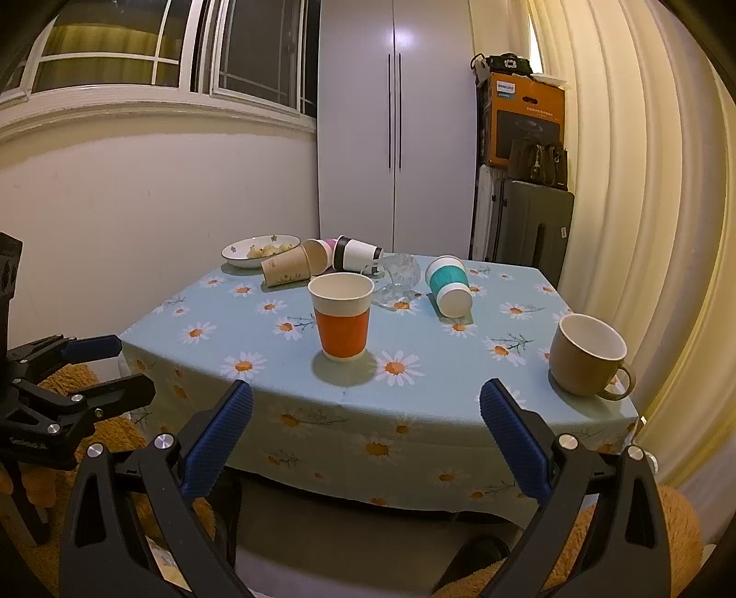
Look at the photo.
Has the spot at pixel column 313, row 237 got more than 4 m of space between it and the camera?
nope

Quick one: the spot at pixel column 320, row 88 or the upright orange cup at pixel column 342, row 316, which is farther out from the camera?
the spot at pixel column 320, row 88

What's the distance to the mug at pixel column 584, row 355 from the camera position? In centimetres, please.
22.8 cm

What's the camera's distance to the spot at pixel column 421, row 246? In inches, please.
70.8 in

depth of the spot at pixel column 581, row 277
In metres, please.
1.028 m

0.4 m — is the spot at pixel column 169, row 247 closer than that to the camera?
nope

